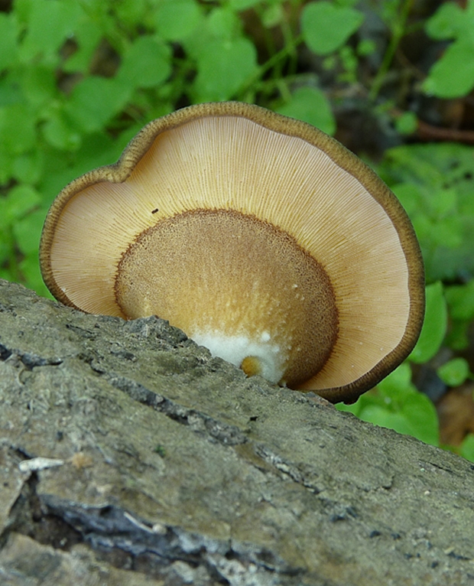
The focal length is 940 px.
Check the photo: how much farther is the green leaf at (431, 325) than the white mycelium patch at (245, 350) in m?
Around 0.062 meters.
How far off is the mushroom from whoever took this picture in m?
Around 0.177 meters.
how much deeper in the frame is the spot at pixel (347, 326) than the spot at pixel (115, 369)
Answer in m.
Around 0.032 meters.
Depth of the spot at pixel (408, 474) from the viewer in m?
Around 0.158 meters.
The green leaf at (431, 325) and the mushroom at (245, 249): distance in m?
Around 0.081 meters.
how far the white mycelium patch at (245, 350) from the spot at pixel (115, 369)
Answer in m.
Around 0.032 meters.
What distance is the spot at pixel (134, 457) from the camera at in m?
Around 0.140 meters.
